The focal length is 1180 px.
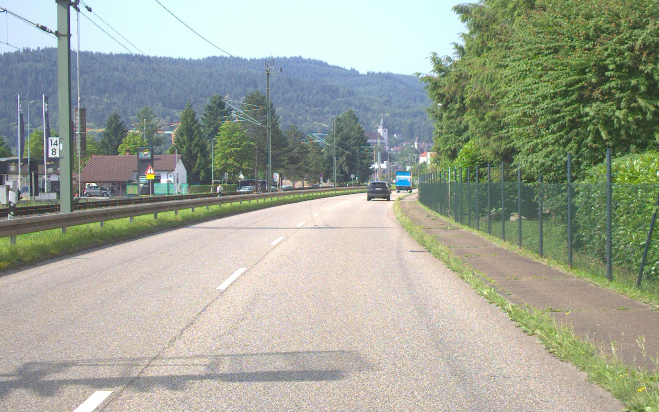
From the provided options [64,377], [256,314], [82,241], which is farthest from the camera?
[82,241]

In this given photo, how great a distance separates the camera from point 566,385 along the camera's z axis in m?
8.87

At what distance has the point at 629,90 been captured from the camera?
64.4 feet

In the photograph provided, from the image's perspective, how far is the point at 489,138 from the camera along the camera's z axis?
36054 millimetres

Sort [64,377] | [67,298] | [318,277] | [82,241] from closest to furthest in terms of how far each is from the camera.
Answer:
[64,377], [67,298], [318,277], [82,241]

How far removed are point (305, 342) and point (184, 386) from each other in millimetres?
2548

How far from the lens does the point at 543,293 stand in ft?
50.0

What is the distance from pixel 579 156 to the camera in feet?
67.0

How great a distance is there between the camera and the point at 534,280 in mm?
17053

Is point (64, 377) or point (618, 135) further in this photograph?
point (618, 135)

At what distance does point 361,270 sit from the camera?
20.0 meters

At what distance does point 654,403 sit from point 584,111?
13.0m

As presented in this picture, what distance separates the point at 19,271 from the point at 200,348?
9177mm

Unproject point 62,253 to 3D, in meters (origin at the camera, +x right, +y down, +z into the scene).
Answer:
(-5.02, 0.97, 22.31)

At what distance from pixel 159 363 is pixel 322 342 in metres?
1.88

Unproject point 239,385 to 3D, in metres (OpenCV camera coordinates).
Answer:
(-0.66, 1.37, 8.81)

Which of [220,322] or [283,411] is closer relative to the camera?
[283,411]

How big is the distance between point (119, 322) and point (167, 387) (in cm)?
390

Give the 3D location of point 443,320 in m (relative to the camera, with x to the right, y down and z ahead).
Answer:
(1.28, 1.30, 12.98)

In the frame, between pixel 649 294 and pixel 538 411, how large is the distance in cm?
678

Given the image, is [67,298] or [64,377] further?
[67,298]

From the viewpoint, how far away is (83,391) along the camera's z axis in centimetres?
848

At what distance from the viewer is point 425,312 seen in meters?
13.8
